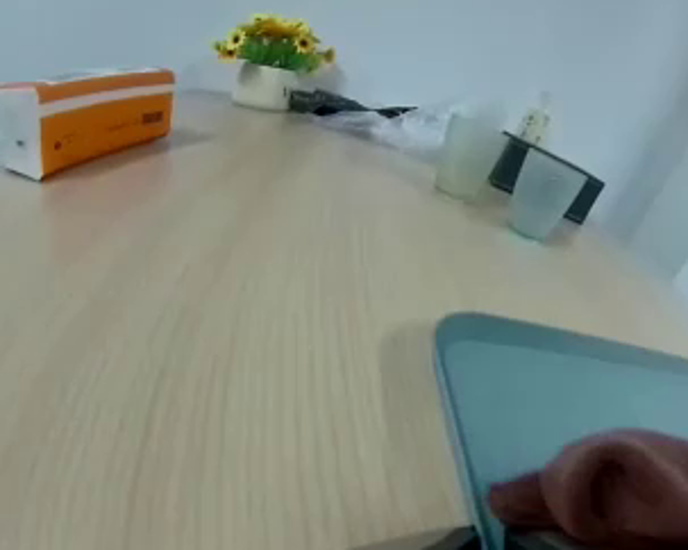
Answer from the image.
In this picture, how far from the camera is the spot at pixel <546, 437>?
The spot at pixel <546, 437> sits about 4.9 inches away.
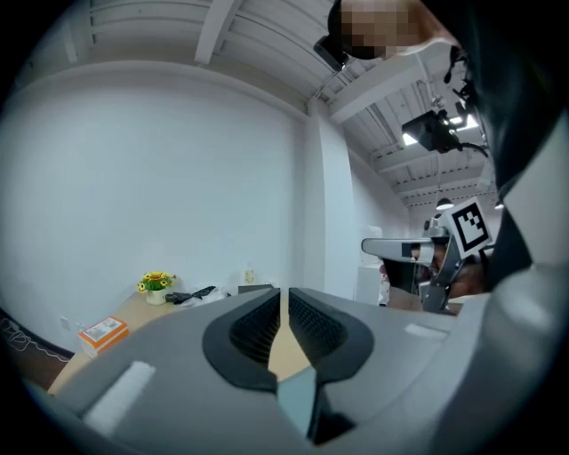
In this picture, how far from the camera is the spot at pixel <372, 201>?
The spot at pixel <372, 201> sits about 98.5 inches away.
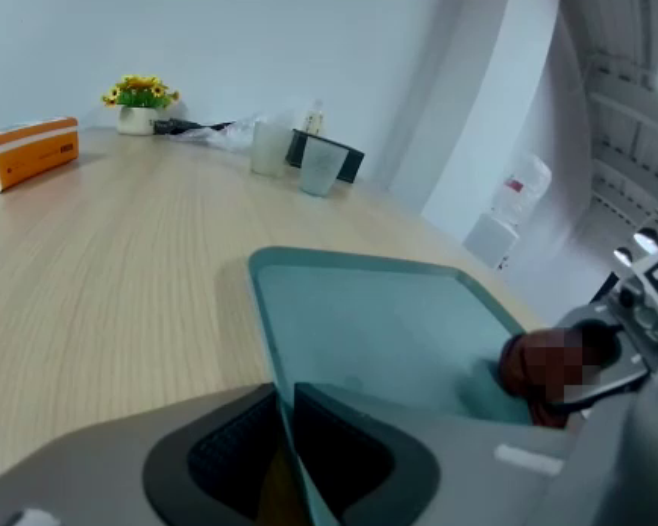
In this picture, how far from the camera is the spot at pixel <123, 178>?
The spot at pixel <123, 178> sits about 9.0 inches away.
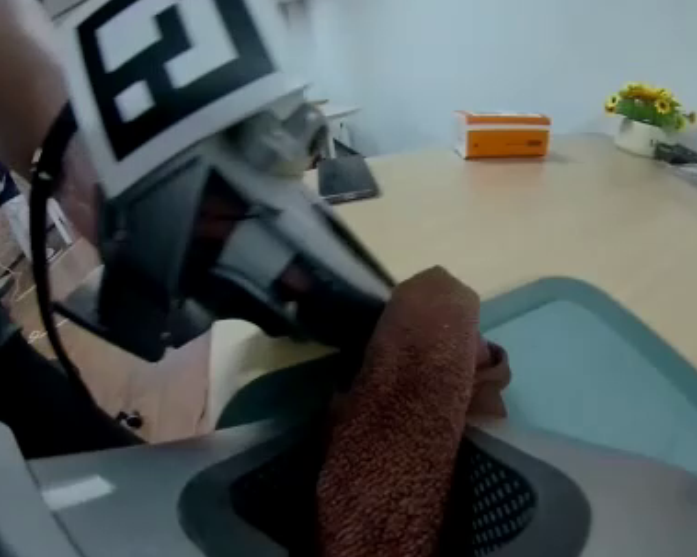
In this picture, how far from the camera is the spot at pixel <273, 124>?
The spot at pixel <273, 124> sits about 3.3 inches away.
